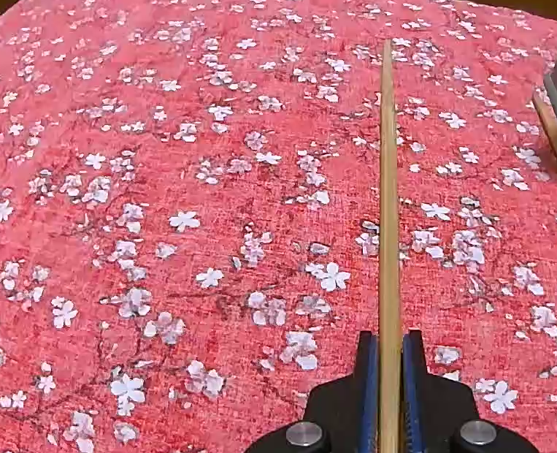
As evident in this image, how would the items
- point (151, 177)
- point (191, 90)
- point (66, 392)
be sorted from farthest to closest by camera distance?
point (191, 90)
point (151, 177)
point (66, 392)

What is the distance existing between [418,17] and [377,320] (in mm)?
224

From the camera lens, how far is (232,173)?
0.583 feet

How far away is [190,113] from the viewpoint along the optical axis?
0.206m

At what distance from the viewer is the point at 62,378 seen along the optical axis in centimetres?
12.6

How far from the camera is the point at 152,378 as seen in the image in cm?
12.6

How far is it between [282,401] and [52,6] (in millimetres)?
369

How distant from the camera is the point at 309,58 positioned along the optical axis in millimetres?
233

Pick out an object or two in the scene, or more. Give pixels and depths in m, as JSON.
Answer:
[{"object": "floral red tablecloth", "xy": [100, 234], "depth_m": 0.162}, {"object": "chopstick", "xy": [388, 212], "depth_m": 0.156}]

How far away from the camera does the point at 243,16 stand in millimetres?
270

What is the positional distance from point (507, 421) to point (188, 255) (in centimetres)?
11.5

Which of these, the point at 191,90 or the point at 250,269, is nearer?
the point at 250,269

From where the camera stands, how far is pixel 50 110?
0.714 ft

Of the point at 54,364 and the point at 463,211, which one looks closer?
the point at 54,364

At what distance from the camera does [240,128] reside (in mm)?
196

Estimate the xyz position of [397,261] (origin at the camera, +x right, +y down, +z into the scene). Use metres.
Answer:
(0.038, 0.012, 0.143)

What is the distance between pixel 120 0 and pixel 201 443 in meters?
0.319

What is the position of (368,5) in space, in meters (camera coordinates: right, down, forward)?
(0.054, -0.151, 0.277)
